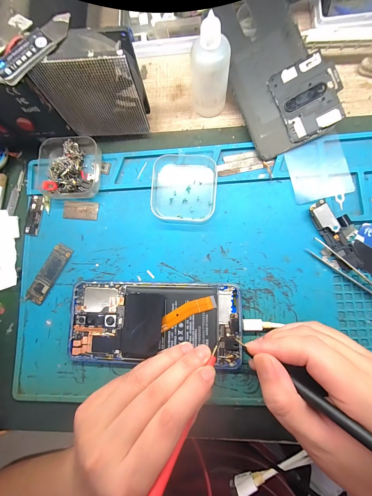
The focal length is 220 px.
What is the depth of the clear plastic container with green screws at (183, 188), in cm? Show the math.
Opposite edges: (183, 154), (183, 222)
Real size across the view ≈ 6.9 cm
Size in the image = 222 - 154 = 68 px
Distance from the camera = focal length * real size / size in the image = 220 * 6.9 / 68 = 22.3 cm
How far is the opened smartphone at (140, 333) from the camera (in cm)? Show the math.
Opposite edges: (70, 325), (242, 327)
Real size across the view ≈ 16.1 cm
Size in the image = sqrt((242 - 70)^2 + (327 - 325)^2) = 172 px
Distance from the camera = focal length * real size / size in the image = 220 * 16.1 / 172 = 20.6 cm
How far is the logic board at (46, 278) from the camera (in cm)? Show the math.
Opposite edges: (66, 246), (32, 302)
Real size across the view ≈ 6.8 cm
Size in the image = sqrt((66 - 32)^2 + (302 - 246)^2) = 66 px
Distance from the camera = focal length * real size / size in the image = 220 * 6.8 / 66 = 22.7 cm
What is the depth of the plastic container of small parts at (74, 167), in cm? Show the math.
Opposite edges: (37, 168), (101, 168)
Real size across the view ≈ 6.7 cm
Size in the image = 101 - 37 = 64 px
Distance from the camera = focal length * real size / size in the image = 220 * 6.7 / 64 = 23.0 cm
